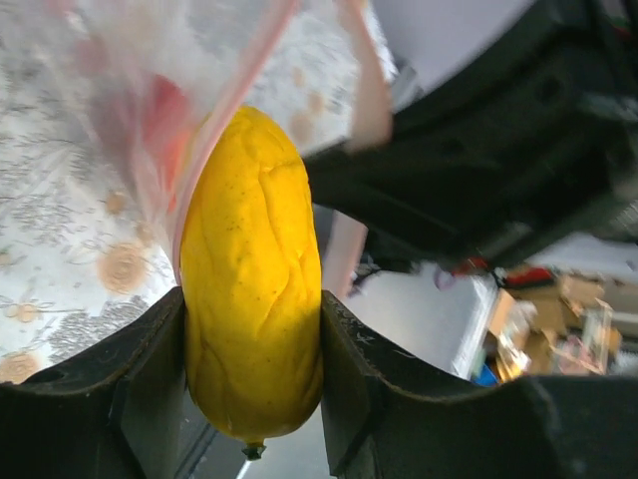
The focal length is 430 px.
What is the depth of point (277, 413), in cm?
12.0
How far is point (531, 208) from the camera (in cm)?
16.0
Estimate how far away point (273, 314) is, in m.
0.119
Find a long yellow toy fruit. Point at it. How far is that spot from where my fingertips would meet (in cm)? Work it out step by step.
Where the fingertips would meet: pixel (252, 298), depth ≈ 14.9 cm
Long yellow toy fruit: pixel (248, 248), depth ≈ 12.1 cm
Forward = object depth − fingertip depth = 12.1 − 14.9 = -2.8 cm
Right of the fingertips ≈ -0.1 cm
Down from the fingertips ≈ -1.7 cm
Distance = √(forward² + right² + down²) = √((-2.8)² + (-0.1)² + (-1.7)²) = 3.3 cm
